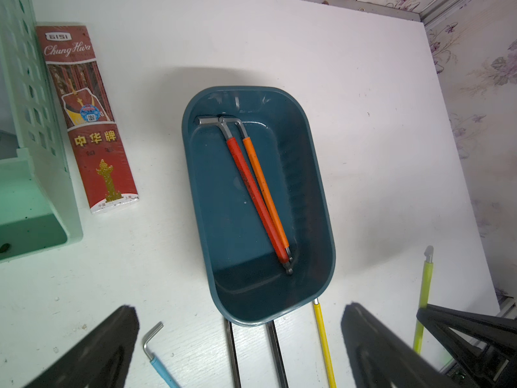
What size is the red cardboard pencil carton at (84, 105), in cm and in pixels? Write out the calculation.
Actual size ≈ 19.4 cm
Endpoints: (60, 26), (115, 205)
Size in pixels = sqrt((115 - 60)^2 + (205 - 26)^2) = 187 px
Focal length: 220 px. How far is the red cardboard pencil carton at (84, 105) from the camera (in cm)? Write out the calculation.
Depth = focal length * actual size / size in pixels = 220 * 19.4 / 187 = 22.8 cm
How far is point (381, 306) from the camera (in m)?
0.38
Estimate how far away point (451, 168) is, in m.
0.53
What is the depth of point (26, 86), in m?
0.18
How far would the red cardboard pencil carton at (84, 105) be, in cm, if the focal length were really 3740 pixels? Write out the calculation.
Depth = focal length * actual size / size in pixels = 3740 * 19.4 / 187 = 388.0 cm
